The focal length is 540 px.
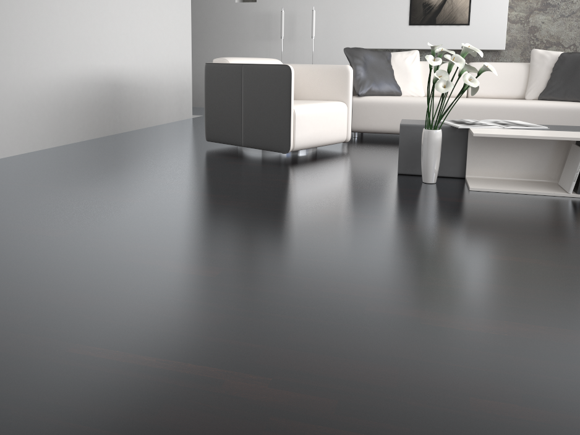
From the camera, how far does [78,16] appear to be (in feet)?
13.8

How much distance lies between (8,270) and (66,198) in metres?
0.95

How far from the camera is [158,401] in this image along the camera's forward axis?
1147 millimetres

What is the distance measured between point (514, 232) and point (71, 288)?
1688mm

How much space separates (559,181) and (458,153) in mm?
567

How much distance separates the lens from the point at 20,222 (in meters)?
2.29

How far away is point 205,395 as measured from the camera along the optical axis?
117 centimetres

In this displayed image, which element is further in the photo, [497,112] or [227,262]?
[497,112]

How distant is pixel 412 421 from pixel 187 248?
3.70 ft

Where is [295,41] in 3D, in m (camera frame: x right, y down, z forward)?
(0.07, -2.39, 7.19)

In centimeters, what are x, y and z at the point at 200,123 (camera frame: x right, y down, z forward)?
(-97, -101, 581)

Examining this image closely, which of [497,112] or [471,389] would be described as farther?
[497,112]

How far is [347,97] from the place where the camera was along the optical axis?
13.6 ft

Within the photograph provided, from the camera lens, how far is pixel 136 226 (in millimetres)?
2256

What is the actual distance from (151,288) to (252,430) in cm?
72

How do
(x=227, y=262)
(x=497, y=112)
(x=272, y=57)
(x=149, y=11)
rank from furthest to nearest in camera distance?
(x=272, y=57) > (x=149, y=11) > (x=497, y=112) > (x=227, y=262)

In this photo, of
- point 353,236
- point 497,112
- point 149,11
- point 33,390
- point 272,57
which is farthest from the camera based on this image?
point 272,57

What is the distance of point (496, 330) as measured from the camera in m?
1.45

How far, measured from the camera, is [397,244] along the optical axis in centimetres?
208

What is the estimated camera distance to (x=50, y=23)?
3.92 metres

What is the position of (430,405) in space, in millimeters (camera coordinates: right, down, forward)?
(281, 373, 1148)

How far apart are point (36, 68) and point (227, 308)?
314cm

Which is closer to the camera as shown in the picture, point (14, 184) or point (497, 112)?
point (14, 184)
